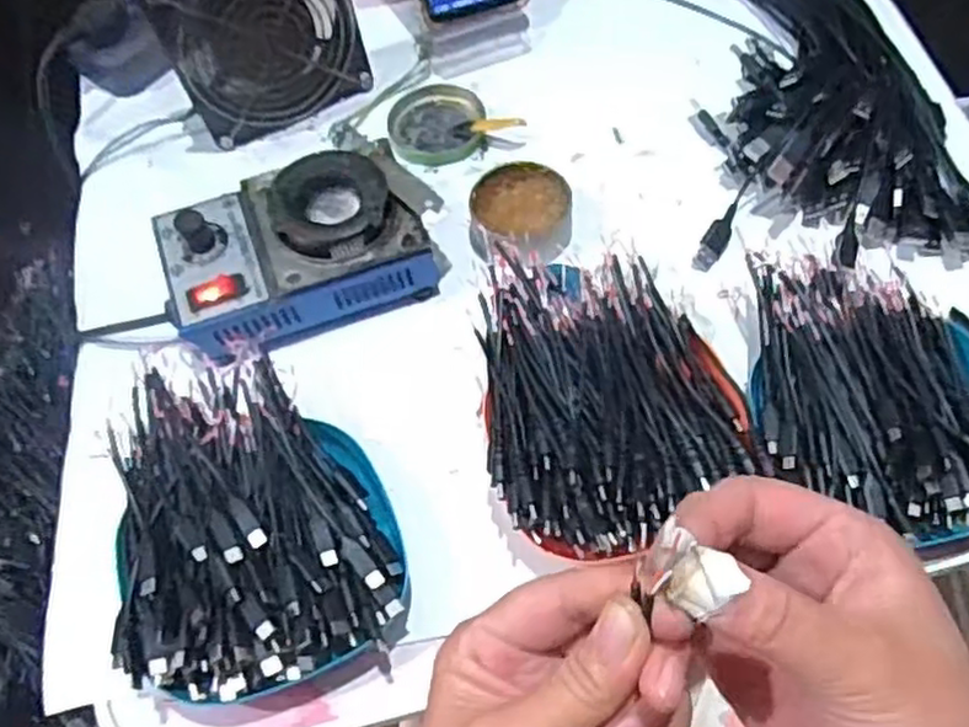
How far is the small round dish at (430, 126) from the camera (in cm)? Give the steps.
Edges: (387, 116), (486, 116)
Physical size ~ 6.9 cm
Apparent size = 486 - 387 = 99 px
Focal length ~ 840 px
Distance = focal length * physical size / apparent size = 840 * 6.9 / 99 = 58.5 cm
